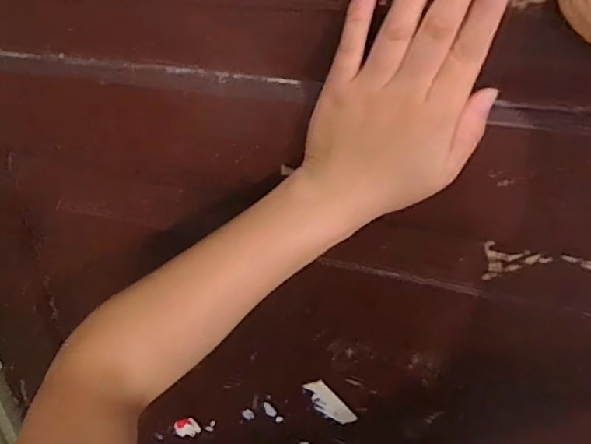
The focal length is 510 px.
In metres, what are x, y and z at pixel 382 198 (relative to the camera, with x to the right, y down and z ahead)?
(0.050, -0.015, 0.321)

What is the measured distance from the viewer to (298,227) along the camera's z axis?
1.069ft

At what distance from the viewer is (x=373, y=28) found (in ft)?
0.97

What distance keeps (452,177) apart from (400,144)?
3.8 centimetres

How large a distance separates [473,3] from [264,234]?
6.66 inches

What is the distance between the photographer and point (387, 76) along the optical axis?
0.959ft

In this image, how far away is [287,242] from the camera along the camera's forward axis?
0.33m

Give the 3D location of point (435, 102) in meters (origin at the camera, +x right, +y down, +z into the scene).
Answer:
(0.073, -0.066, 0.295)

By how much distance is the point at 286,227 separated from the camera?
1.069 feet

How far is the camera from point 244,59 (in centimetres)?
62.9

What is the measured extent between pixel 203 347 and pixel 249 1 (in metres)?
0.44

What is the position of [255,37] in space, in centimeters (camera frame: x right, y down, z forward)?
(-5.2, -22.8, 61.8)

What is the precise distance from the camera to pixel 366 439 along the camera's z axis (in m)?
0.87

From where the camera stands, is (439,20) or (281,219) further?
(281,219)

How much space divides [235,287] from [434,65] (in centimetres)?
17.1

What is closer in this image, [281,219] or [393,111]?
[393,111]

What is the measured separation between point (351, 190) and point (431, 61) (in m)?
0.08

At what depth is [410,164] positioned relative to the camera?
0.31m

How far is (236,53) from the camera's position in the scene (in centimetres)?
62.1

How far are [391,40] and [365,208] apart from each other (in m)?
0.10
